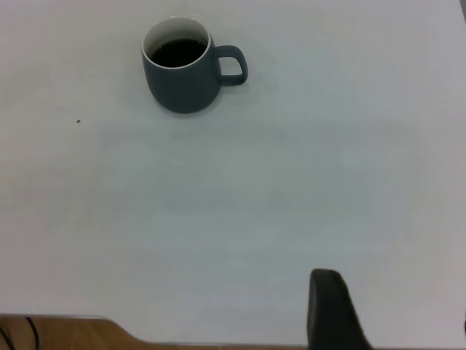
What's the z-distance of the cup from the camera? No need to be exact.
53 centimeters.
check: width of the cup < 20 centimeters?
Yes
